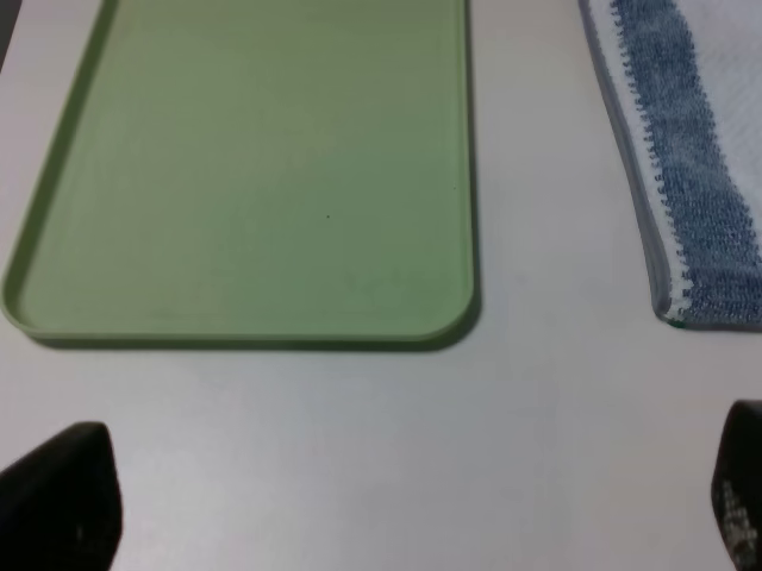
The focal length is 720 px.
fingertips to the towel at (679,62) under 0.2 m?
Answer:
no
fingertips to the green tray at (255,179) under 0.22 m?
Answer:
no
